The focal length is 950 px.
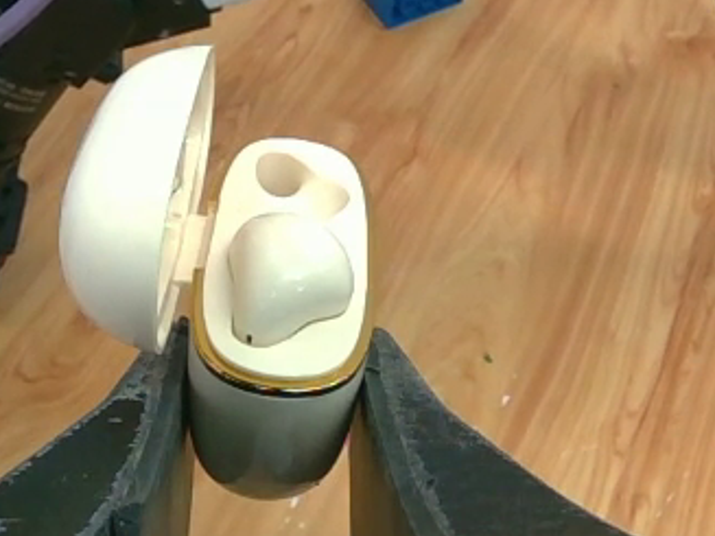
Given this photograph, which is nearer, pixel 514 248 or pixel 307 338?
pixel 307 338

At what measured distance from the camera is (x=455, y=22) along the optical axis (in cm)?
67.3

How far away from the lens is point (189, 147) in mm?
116

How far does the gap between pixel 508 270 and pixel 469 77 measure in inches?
6.09

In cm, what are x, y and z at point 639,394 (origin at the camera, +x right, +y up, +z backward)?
(15.1, -6.8, -52.6)

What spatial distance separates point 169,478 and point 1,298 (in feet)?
1.542

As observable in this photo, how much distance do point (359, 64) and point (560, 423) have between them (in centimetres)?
27.6

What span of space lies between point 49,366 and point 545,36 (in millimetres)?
407

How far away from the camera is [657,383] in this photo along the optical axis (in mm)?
532

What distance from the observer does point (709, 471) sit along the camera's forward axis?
0.507m

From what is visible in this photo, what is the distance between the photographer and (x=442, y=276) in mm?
556

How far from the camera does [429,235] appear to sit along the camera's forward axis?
571 mm

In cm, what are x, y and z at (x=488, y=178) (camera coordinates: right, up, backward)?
(8.1, 5.6, -59.9)

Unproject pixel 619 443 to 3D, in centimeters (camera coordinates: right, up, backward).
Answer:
(13.6, -9.1, -51.0)

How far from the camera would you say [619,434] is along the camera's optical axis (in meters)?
0.513

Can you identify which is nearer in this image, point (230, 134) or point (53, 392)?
point (53, 392)

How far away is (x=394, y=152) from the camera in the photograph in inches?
23.77

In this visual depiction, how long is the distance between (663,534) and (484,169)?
0.238 metres

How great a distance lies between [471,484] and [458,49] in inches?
23.66

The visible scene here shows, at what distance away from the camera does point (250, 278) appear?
0.360 ft

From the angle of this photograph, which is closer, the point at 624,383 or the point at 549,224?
the point at 624,383

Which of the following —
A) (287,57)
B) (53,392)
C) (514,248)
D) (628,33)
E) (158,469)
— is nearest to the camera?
(158,469)

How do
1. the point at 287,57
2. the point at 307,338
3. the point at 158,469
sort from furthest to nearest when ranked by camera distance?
the point at 287,57 → the point at 307,338 → the point at 158,469
